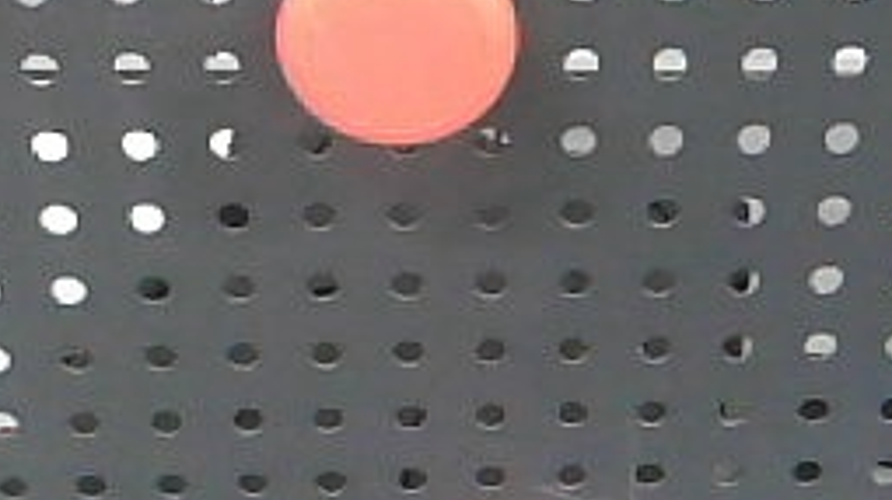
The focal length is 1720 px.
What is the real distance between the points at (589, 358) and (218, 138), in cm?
8.4
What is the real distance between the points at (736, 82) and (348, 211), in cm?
7.5
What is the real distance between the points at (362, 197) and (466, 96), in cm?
4.6
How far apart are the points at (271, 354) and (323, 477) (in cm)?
3.2
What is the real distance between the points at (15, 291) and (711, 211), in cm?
13.0
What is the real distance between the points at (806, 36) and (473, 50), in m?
0.062
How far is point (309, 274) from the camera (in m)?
0.321
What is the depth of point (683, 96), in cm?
30.5
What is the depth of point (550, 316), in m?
0.327
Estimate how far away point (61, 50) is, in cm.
29.9
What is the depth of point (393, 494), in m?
0.346
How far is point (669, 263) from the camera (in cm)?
32.2
